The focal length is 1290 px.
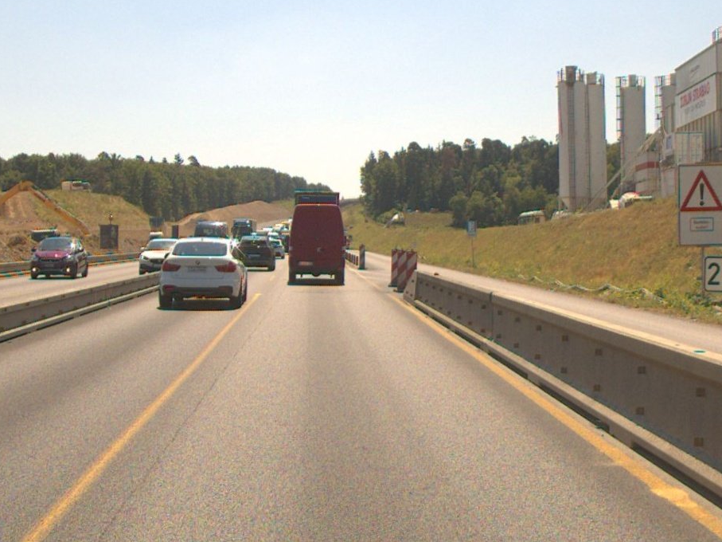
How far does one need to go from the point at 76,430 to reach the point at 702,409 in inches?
191

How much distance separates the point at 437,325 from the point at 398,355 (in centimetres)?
585

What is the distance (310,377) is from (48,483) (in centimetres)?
632

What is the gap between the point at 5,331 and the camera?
61.8 ft

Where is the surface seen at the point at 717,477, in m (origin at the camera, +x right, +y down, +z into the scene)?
(2.16, 1.19, 7.83)

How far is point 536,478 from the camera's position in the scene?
8.35m

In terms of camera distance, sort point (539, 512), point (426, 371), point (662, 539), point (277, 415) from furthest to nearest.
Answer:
point (426, 371) → point (277, 415) → point (539, 512) → point (662, 539)

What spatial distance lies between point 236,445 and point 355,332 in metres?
11.2

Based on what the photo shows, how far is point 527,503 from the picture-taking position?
7.59 m

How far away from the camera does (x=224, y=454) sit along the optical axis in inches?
358

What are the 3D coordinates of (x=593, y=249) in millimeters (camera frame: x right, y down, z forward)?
(10568, -914, 58553)

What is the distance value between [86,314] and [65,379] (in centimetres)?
1160

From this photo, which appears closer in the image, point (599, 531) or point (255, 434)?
point (599, 531)

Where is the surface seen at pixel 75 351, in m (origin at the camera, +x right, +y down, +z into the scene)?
(-3.86, 1.04, 17.34)

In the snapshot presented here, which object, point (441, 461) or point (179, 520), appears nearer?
point (179, 520)

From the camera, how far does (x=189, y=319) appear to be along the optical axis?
24739mm

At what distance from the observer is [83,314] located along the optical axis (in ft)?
82.0

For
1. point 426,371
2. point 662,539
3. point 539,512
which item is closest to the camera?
point 662,539

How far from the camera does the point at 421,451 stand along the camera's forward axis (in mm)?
9564

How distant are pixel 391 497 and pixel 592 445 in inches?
96.8

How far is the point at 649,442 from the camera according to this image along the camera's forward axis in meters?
9.37

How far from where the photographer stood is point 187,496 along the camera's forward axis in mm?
7747

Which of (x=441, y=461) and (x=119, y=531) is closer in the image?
(x=119, y=531)
